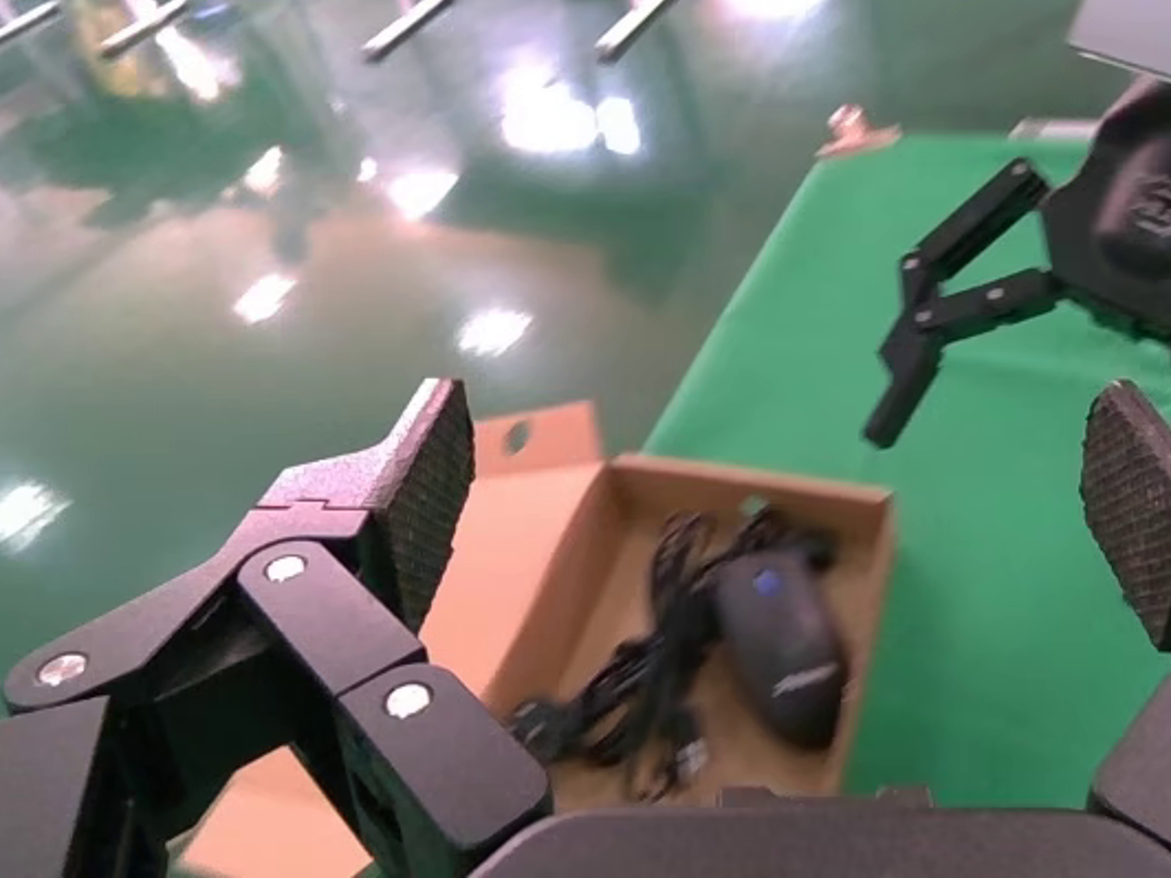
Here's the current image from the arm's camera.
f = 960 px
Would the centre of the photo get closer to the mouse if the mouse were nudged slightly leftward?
yes
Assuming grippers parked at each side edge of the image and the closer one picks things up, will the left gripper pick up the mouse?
no
